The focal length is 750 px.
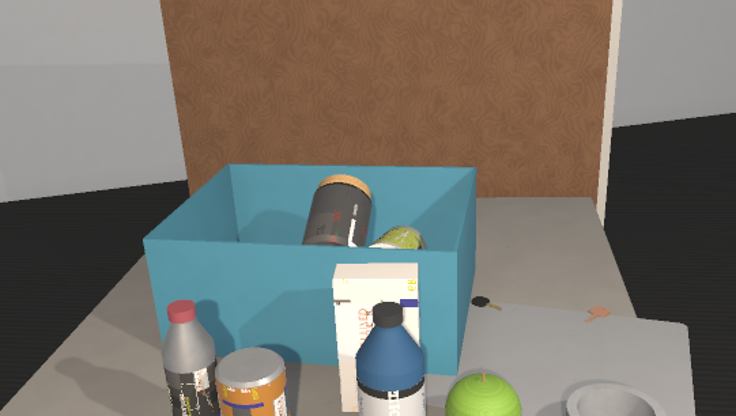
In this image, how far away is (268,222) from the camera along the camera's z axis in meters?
1.24

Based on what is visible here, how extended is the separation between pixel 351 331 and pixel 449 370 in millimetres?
169

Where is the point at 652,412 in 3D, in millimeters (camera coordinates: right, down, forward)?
(292, 212, 786)

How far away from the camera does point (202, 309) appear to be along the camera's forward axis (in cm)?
97.4

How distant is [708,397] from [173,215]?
1.57 meters

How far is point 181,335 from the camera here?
788mm

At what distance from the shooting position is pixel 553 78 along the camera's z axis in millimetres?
1391

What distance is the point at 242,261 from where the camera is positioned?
933mm

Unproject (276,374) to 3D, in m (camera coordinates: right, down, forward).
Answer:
(-0.095, 0.173, 0.767)

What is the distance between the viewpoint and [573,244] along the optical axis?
127.6 centimetres

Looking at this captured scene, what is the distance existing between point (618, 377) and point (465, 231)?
0.26m

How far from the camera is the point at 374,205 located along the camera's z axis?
119.3 centimetres

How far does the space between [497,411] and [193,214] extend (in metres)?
0.54

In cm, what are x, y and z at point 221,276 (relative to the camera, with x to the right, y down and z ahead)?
(-18.8, 8.8, 94.8)

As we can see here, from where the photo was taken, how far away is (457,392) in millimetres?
797

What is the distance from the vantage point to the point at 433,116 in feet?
4.74
